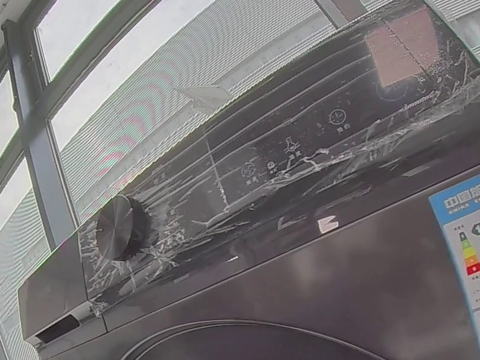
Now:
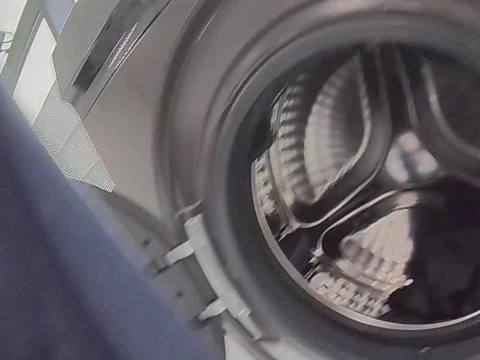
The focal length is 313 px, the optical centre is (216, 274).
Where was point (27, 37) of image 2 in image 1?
[8, 169]
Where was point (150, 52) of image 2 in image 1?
[95, 354]
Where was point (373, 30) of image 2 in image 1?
out of view
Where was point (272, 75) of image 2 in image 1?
out of view
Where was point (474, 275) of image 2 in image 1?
out of view
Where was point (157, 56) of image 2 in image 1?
out of view
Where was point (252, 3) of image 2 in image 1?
out of view
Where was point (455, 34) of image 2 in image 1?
out of view
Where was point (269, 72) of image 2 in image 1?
out of view
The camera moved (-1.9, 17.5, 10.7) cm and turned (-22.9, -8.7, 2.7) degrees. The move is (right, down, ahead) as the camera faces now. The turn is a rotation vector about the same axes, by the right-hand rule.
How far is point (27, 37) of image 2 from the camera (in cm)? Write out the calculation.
In image 1: (8, 169)
Lens distortion: too large to triangulate
Depth by eye: about 145.8 cm
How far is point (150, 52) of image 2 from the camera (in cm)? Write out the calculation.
In image 1: (95, 354)
Lens distortion: too large to triangulate
Depth by eye: about 26.9 cm
